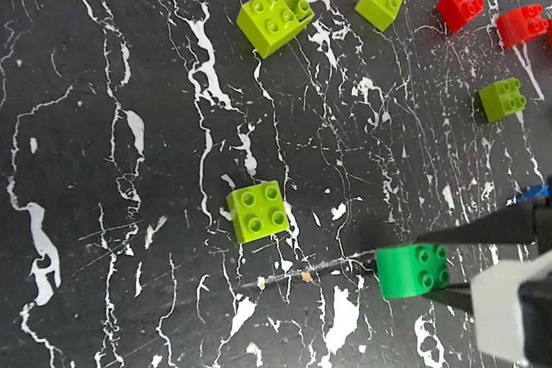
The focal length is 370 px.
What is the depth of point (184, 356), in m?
0.22
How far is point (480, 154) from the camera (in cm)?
35.2
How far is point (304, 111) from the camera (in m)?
0.28
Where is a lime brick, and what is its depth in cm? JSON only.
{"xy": [257, 212], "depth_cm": 23.2}
